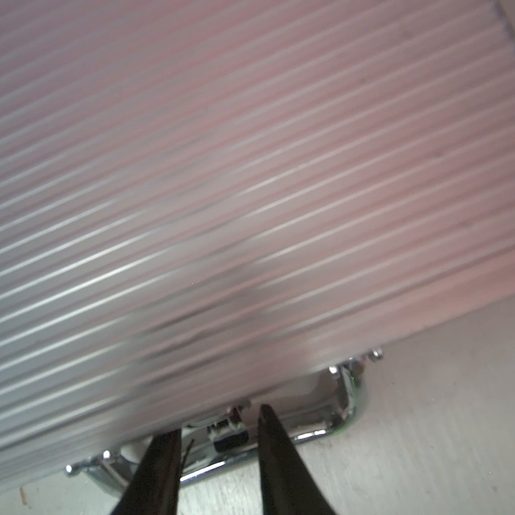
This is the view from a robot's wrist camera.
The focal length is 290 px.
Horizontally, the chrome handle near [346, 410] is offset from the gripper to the right.
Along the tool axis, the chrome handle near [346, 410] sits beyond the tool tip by 2.0 centimeters.
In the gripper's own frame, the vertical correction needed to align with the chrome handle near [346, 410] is 2.0 centimeters down.
